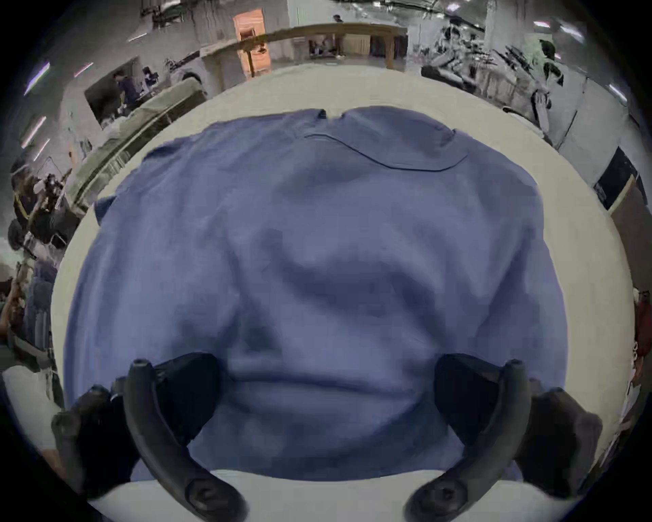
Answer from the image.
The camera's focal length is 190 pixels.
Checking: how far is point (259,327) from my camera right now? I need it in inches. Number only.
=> 3.2
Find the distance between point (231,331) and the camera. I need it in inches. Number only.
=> 3.2
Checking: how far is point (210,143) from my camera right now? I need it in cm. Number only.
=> 17.1
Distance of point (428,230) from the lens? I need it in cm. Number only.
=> 10.9
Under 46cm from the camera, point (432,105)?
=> yes
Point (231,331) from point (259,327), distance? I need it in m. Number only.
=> 0.016
